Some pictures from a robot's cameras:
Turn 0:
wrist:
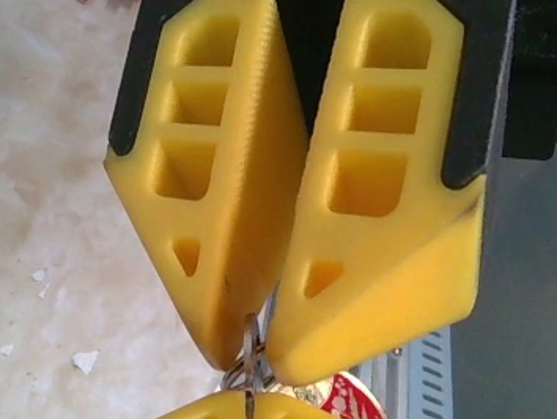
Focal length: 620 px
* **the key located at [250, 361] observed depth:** 10.1 cm
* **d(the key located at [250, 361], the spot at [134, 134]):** 4.3 cm
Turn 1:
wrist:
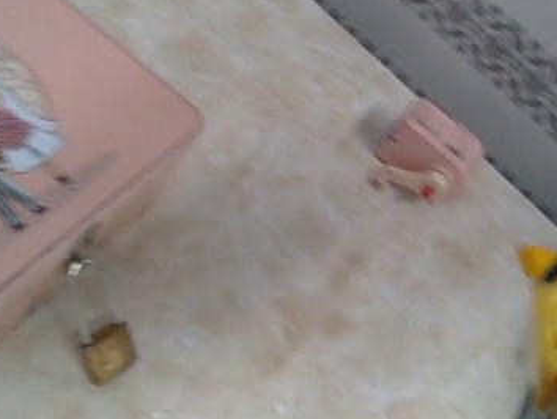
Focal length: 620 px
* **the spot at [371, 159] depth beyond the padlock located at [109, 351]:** 25.6 cm
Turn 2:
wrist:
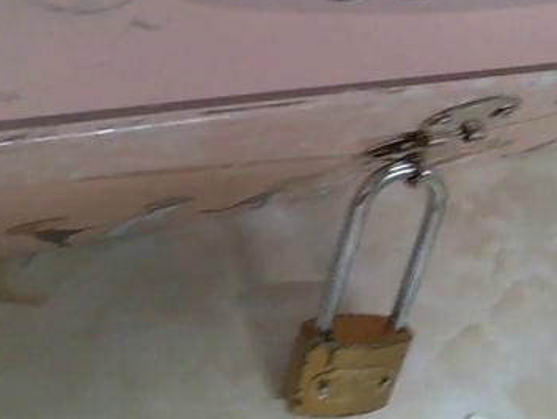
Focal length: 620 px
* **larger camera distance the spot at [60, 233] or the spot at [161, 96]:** The spot at [60, 233]
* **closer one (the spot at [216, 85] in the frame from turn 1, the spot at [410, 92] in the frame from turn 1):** The spot at [216, 85] in the frame from turn 1
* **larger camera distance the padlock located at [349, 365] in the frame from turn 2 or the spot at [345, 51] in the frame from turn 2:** The padlock located at [349, 365] in the frame from turn 2
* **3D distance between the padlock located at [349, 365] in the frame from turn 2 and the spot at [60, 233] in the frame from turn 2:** 7.8 cm
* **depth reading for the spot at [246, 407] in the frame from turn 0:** 8.5 cm
